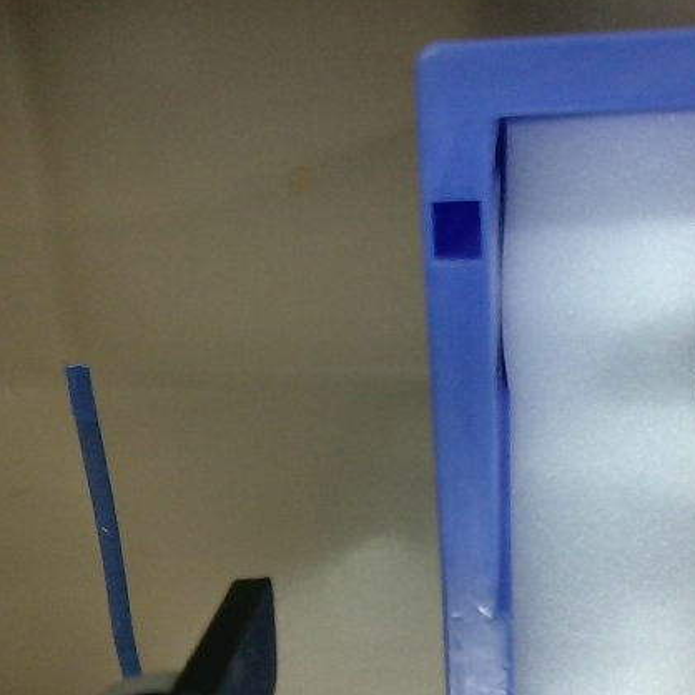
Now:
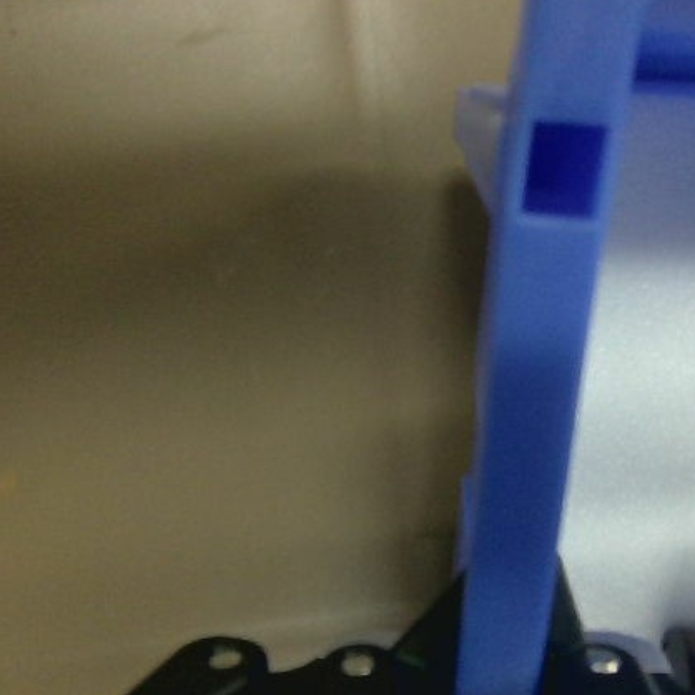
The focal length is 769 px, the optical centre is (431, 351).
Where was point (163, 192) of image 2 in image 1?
out of view
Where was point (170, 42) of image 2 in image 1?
out of view
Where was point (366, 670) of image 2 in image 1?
on the gripper
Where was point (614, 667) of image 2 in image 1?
on the gripper
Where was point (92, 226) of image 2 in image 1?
out of view
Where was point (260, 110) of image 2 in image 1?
out of view
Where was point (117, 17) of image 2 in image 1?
out of view
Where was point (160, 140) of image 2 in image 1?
out of view
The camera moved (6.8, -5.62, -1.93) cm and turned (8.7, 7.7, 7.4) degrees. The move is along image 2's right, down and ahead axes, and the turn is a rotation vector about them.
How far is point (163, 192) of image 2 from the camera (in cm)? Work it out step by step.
Same point in image 1: out of view, so can't triangulate
Estimated depth: about 26.4 cm
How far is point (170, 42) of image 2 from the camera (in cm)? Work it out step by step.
Same point in image 1: out of view, so can't triangulate
Estimated depth: about 25.4 cm
